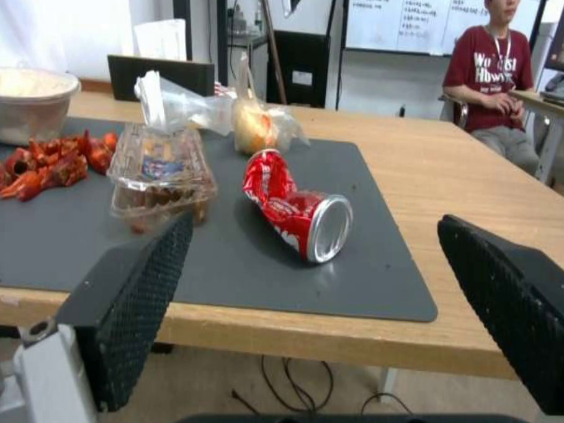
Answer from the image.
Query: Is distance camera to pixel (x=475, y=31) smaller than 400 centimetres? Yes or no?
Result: yes
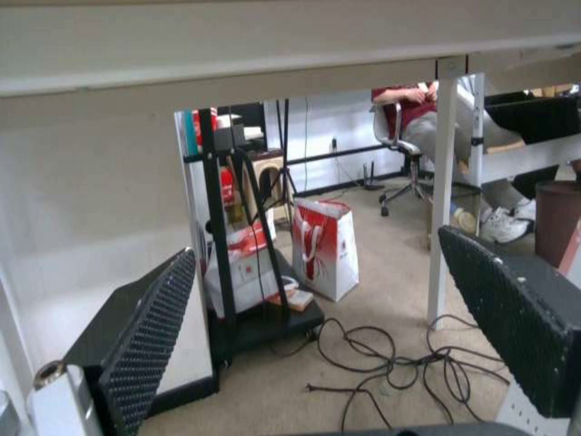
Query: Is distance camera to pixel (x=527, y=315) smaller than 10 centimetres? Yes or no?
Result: yes
